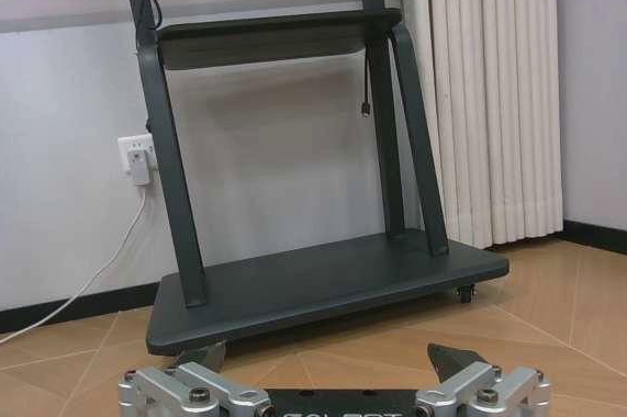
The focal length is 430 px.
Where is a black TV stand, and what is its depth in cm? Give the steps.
Pixel: (244, 299)
Endpoints: (311, 14), (328, 318)
Size in the image = sqrt((328 - 311)^2 + (318 - 14)^2) = 304 px
True size: about 55.4 cm
Distance from the camera = focal length * true size / size in the image = 430 * 55.4 / 304 = 78.4 cm
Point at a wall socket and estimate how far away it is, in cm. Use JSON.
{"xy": [140, 141], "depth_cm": 104.3}
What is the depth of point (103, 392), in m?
0.72
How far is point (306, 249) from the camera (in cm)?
113.9
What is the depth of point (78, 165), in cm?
103.2
